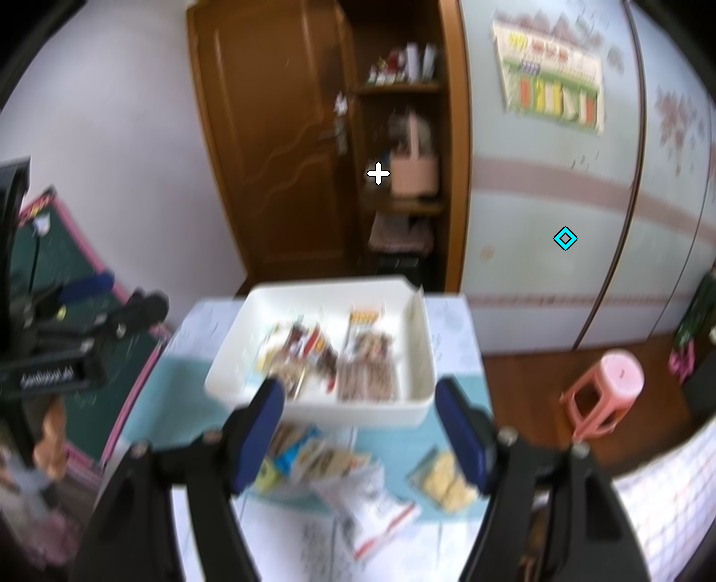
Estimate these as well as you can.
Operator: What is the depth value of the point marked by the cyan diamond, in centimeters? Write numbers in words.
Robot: Seventy-seven centimetres
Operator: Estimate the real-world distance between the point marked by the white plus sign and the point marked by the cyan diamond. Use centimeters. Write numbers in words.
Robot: Eighty-four centimetres
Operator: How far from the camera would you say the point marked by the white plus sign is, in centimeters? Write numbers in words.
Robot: One hundred fourteen centimetres
